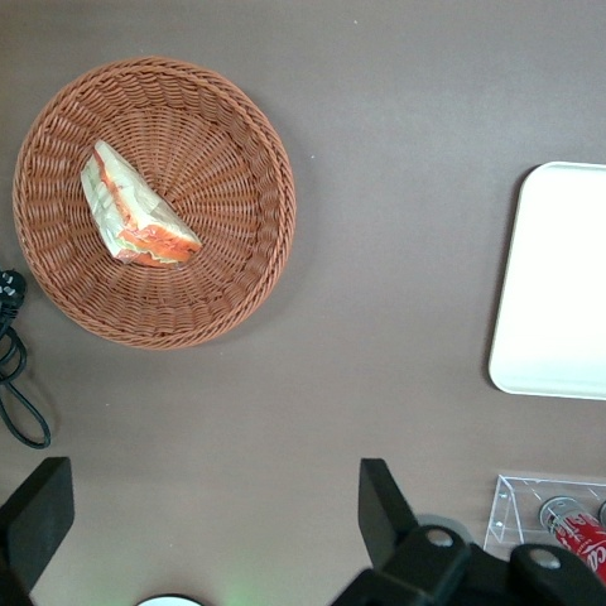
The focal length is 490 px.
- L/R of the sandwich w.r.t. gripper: left
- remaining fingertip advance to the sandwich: 11.4 inches
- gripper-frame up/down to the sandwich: 3.7 inches up
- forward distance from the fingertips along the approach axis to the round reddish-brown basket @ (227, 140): 15.3 inches
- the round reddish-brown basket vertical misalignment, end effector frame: 6.7 inches up
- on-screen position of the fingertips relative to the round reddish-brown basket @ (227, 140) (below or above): below
